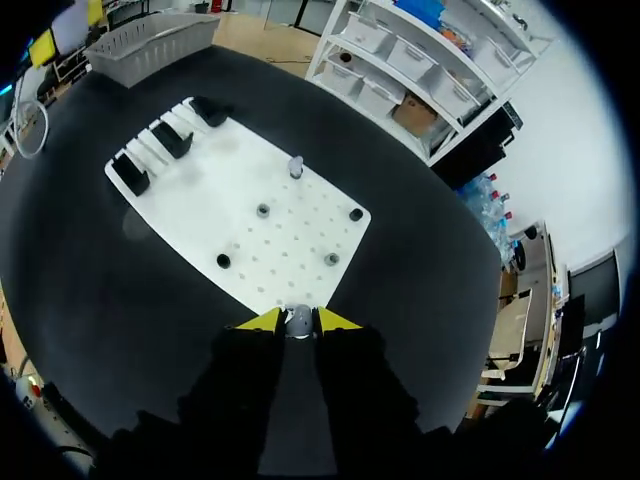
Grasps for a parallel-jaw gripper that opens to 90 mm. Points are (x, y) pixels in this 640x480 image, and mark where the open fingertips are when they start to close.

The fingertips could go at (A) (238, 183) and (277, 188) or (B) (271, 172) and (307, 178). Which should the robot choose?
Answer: B

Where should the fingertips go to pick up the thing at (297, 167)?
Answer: [[274, 169], [306, 182]]

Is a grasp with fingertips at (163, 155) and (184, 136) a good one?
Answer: Yes

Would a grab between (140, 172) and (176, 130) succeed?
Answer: No

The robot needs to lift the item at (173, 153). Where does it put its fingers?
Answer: [[159, 157], [186, 134]]

